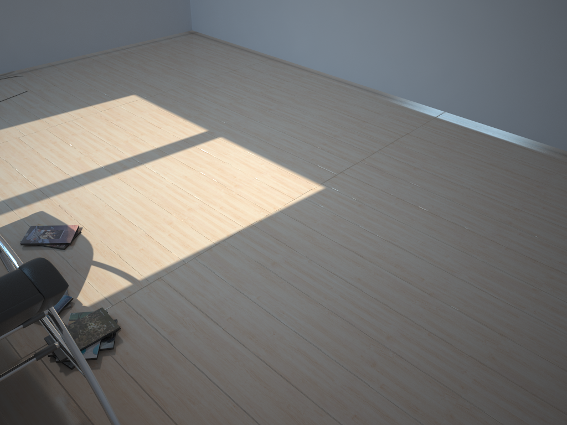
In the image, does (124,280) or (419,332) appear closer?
(419,332)

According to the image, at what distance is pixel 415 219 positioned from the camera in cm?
344

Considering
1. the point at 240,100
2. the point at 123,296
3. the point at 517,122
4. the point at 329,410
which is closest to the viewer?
the point at 329,410

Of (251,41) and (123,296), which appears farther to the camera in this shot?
(251,41)

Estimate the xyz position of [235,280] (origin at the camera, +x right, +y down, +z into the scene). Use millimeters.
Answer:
(-286, 403, 2894)

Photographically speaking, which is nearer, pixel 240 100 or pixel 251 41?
pixel 240 100

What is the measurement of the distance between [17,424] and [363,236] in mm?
2177

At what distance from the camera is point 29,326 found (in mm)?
2573

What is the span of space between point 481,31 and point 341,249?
2.59 meters

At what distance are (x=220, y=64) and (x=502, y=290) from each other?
14.5 ft

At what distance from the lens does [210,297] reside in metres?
2.78

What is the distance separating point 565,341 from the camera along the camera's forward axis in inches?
101

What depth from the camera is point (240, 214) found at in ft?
11.3

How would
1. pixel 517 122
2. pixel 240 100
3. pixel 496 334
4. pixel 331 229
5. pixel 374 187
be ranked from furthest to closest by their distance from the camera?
pixel 240 100
pixel 517 122
pixel 374 187
pixel 331 229
pixel 496 334

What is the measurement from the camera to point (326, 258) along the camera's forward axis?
3078mm

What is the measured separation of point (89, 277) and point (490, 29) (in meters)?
3.82

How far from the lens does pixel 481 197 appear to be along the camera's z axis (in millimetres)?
3695

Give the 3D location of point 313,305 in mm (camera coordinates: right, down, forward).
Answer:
(169, 521, 2743)

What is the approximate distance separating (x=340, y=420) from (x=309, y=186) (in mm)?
1957

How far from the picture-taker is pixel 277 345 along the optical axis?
2.51 meters

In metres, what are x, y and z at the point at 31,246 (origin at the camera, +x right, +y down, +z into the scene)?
(-1.60, 0.22, 3.11)

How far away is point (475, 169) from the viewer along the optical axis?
405 cm

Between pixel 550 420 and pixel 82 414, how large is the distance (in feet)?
6.84
